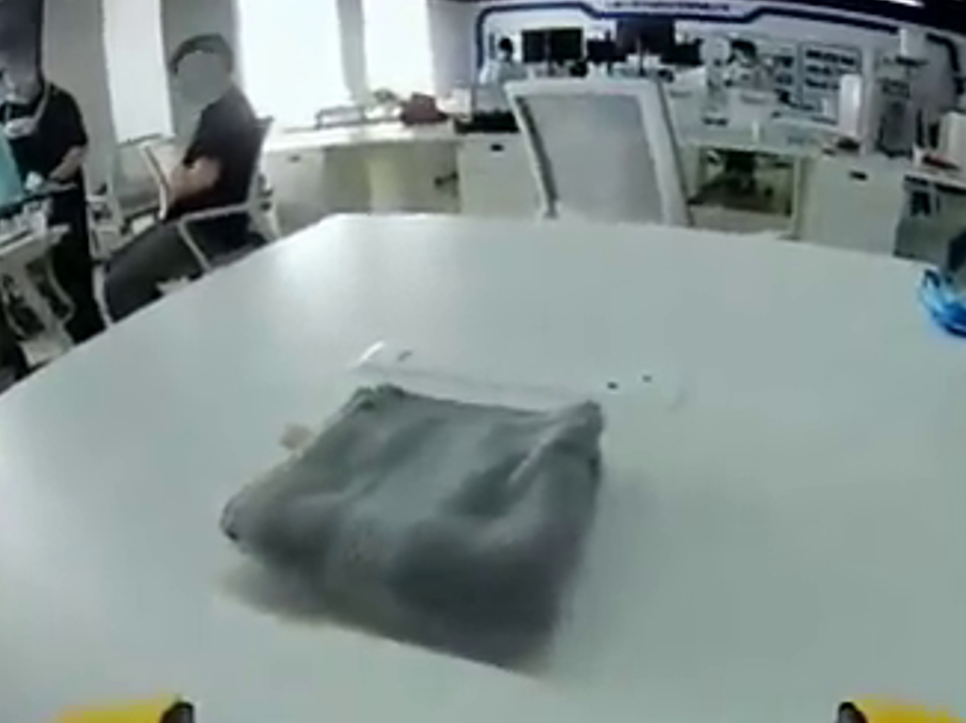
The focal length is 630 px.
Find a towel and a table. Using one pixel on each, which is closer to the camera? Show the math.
Towel: at (419, 508), depth ≈ 33.0 cm
Table: at (760, 481), depth ≈ 39.3 cm
Compare the depths: 33.0 < 39.3
Closer: towel
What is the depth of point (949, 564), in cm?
30.5
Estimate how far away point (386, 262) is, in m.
0.874
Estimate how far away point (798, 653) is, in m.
0.272
